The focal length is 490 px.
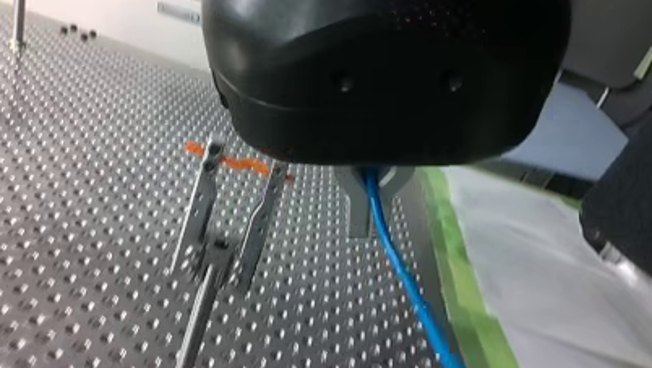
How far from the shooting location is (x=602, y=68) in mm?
1208

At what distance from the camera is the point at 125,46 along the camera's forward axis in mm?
779

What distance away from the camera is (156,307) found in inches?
12.59

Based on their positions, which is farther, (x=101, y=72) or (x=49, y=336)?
(x=101, y=72)

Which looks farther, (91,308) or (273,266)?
(273,266)

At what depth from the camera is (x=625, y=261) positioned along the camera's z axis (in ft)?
2.38

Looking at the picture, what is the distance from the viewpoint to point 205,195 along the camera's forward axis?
0.601ft

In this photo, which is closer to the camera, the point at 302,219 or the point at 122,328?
the point at 122,328

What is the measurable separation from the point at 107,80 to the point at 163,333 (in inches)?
17.14

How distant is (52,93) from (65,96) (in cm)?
1.3

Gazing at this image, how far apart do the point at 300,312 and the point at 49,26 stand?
63.3 cm

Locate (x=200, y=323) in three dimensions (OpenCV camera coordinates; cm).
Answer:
(-5.4, 6.0, 21.2)

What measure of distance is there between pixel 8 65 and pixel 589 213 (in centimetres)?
86.6

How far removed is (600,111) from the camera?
1.21m

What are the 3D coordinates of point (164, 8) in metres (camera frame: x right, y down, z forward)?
(-0.367, -0.398, 1.143)

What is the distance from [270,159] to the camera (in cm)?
57.2

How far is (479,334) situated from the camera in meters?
0.41
